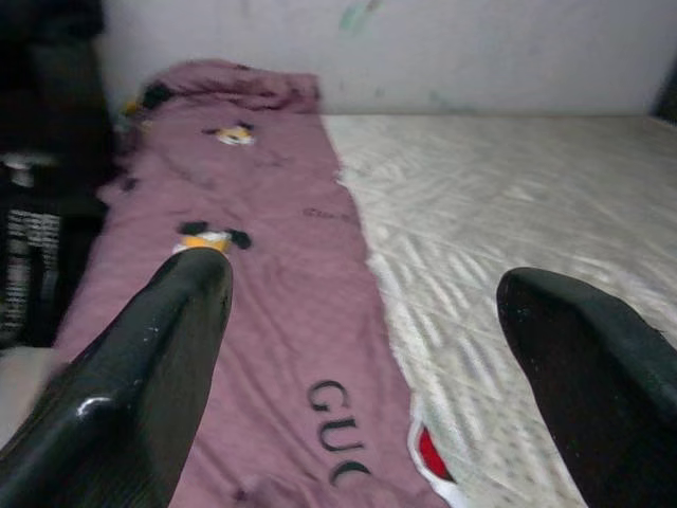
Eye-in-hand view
Range to the spot at x=403, y=325 (cm)?
61.8
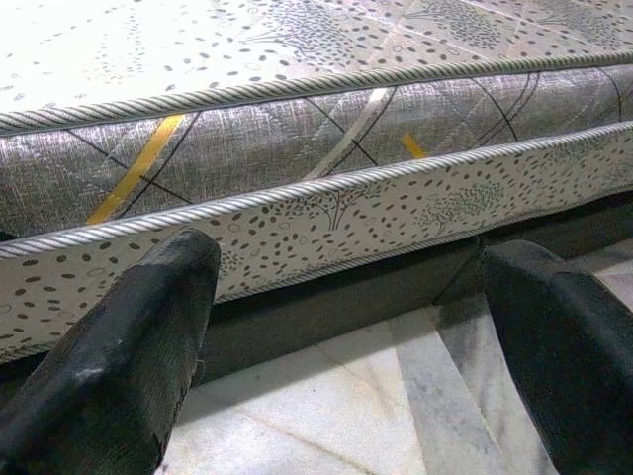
Range to the spot at x=78, y=248 (cm)?
26.2
